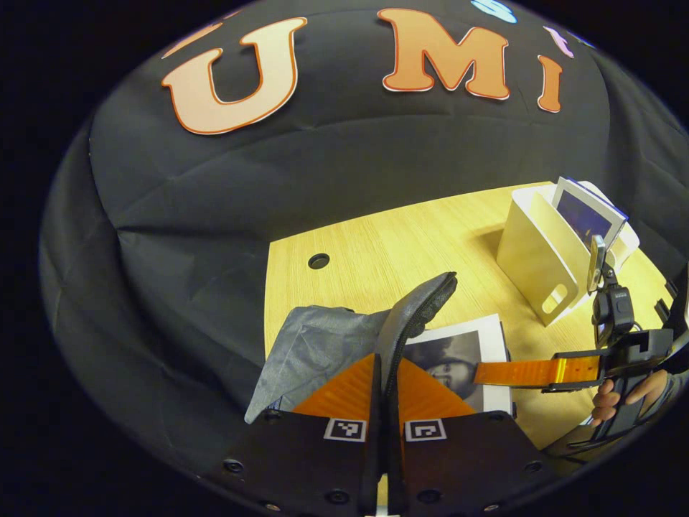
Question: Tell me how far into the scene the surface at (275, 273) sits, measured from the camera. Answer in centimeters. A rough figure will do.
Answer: 62 cm

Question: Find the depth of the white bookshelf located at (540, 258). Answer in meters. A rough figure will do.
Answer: 0.32 m

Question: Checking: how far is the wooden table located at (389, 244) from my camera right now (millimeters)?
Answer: 598 mm

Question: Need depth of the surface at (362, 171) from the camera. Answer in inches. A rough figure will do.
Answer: 23 in

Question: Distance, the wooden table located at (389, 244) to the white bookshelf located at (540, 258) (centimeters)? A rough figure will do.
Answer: 38 cm

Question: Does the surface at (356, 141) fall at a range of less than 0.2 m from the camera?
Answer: nope

